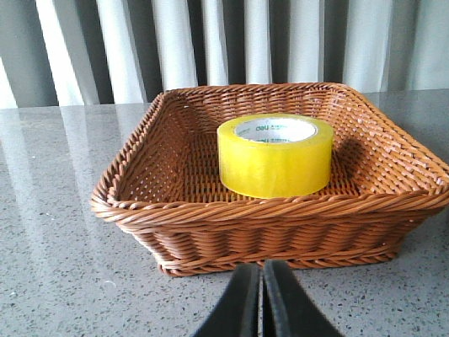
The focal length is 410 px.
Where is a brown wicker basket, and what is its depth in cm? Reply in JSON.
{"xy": [162, 191], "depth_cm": 35.7}
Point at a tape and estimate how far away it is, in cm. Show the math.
Location: (274, 155)
Edges: (219, 156), (330, 156)
Apparent size = 330 - 219 = 111 px
Actual size ~ 10.2 cm
Depth = focal length * actual size / apparent size = 410 * 10.2 / 111 = 37.7 cm
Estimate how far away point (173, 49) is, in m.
0.713
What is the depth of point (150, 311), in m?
0.263
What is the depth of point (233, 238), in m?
0.267
